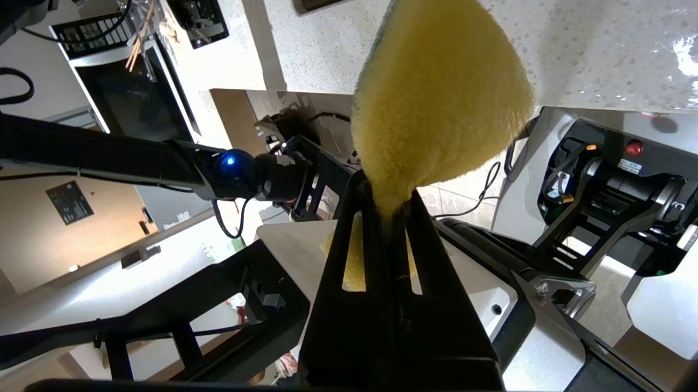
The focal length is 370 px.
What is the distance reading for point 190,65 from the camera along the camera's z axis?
42.69 inches

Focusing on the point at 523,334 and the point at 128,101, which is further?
the point at 128,101

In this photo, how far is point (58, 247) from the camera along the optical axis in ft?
9.559

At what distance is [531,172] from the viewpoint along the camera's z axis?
1025mm

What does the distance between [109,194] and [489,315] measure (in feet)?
11.129

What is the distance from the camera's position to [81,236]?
298.4 cm

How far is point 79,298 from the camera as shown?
2885mm

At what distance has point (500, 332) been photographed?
409mm

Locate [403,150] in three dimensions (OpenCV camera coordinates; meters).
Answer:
(0.014, -0.012, 0.097)

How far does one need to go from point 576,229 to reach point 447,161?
0.969 metres

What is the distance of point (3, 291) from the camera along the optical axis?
2.801m

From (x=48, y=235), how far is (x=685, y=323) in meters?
3.713

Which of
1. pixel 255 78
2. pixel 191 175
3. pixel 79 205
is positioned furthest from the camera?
pixel 79 205

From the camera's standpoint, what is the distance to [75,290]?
2941 millimetres

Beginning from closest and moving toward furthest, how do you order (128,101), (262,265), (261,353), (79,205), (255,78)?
(261,353) → (262,265) → (255,78) → (128,101) → (79,205)

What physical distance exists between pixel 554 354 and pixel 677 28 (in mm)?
296

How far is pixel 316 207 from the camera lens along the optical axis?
2.212ft

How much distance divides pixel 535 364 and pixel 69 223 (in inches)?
138.49

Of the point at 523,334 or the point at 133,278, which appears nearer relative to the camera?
the point at 523,334

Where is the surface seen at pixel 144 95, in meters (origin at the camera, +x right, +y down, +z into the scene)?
(-0.717, -0.355, 1.290)

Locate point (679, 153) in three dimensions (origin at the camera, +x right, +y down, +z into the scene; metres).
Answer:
(0.637, -0.083, 0.713)

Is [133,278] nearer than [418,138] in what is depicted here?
No

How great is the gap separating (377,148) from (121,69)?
140.3cm
